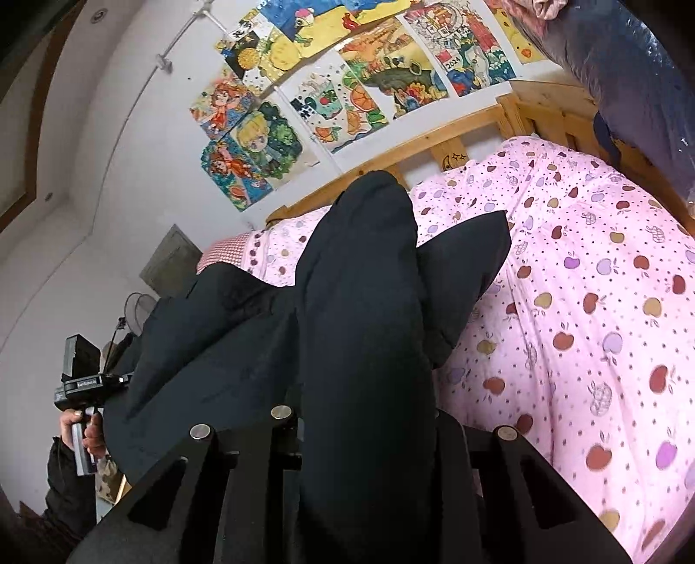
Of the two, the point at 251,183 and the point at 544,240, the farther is the point at 251,183.
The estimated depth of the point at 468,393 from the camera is 192 millimetres.
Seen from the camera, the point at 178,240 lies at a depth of 1423 millimetres.
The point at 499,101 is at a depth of 629 millimetres.
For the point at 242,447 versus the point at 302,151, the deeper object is the point at 302,151.
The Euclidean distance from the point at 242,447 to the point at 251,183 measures 1230 millimetres.
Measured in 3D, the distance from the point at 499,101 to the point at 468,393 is 937 millimetres.
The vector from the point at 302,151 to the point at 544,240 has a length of 970 millimetres.
